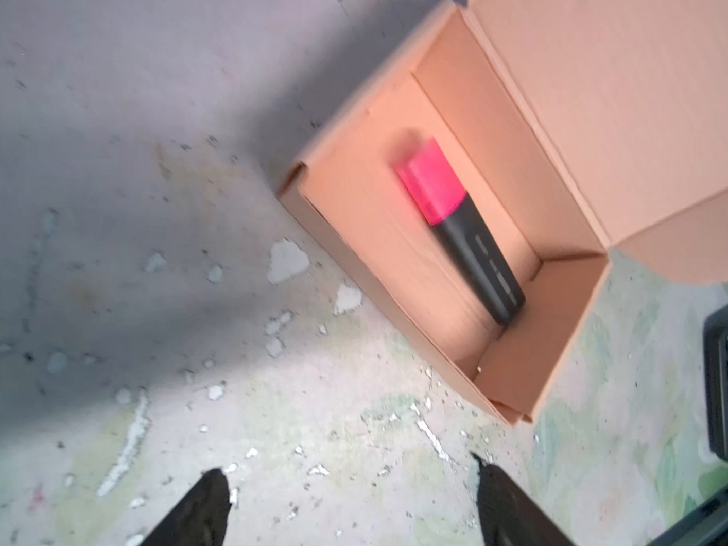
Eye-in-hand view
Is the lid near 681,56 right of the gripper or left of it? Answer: right
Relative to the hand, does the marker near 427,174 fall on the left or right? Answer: right
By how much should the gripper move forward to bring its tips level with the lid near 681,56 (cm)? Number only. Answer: 9.1
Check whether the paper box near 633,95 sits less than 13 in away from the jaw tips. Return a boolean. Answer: True
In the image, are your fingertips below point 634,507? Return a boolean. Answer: False
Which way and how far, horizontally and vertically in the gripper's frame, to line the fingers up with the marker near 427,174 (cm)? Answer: right 3.7, up 5.1
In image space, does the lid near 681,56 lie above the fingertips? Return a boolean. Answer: True
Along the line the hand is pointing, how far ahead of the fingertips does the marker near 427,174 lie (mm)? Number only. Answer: 114
